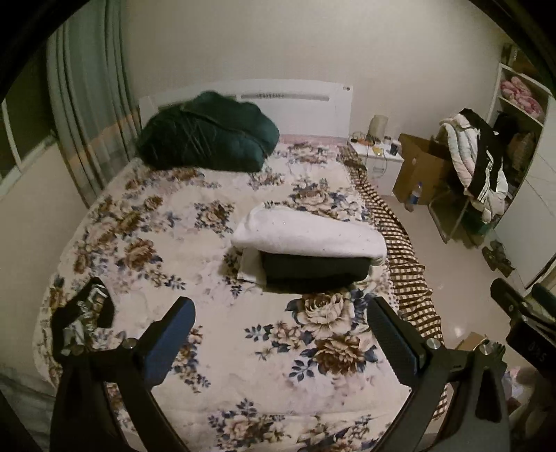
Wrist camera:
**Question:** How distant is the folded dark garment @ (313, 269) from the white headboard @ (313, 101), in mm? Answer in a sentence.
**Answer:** The real-world distance between the white headboard @ (313, 101) and the folded dark garment @ (313, 269) is approximately 1425 millimetres.

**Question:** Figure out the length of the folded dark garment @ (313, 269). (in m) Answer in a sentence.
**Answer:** The real-world length of the folded dark garment @ (313, 269) comes to approximately 0.32 metres.

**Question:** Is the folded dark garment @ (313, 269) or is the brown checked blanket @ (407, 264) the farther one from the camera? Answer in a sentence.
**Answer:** Comparing how far the folded dark garment @ (313, 269) and the brown checked blanket @ (407, 264) are from the camera, the farther is the brown checked blanket.

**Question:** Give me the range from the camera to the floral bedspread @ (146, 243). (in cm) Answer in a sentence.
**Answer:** The floral bedspread @ (146, 243) appears at a camera distance of 78 centimetres.

